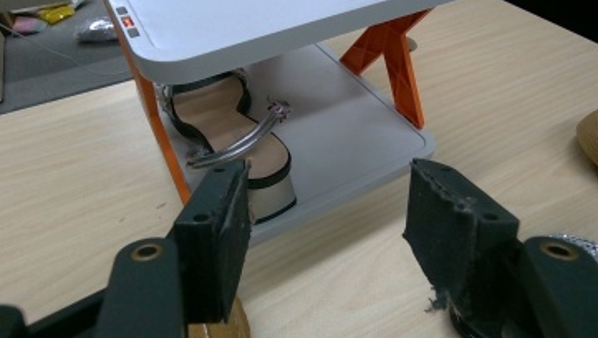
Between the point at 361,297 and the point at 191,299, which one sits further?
the point at 361,297

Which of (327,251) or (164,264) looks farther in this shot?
(327,251)

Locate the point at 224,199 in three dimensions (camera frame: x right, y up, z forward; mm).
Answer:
(-17, -7, 83)

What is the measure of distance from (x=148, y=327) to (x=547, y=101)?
0.487 metres

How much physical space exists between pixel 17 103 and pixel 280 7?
1.706 metres

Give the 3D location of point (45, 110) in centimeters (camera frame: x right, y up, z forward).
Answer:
(-28.8, 6.7, 40.3)

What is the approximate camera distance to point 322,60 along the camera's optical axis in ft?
1.488

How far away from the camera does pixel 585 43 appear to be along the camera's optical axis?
500mm

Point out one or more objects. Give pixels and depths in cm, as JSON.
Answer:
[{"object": "matching sandal", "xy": [231, 128], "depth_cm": 30.4}, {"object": "white two-tier shelf", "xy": [297, 4], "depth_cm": 19.4}]

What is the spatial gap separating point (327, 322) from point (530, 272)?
0.210 meters

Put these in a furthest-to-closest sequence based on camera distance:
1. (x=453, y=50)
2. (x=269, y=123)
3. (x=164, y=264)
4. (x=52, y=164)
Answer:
(x=453, y=50)
(x=52, y=164)
(x=269, y=123)
(x=164, y=264)

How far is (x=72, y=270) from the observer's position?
0.904ft

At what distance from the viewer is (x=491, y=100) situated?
16.25 inches

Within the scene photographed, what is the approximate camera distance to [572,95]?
423 millimetres

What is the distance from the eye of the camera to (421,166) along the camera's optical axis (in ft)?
0.321

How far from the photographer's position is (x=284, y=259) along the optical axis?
11.13 inches

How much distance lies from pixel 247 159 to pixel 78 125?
0.238 meters

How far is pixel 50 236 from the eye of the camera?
296 mm
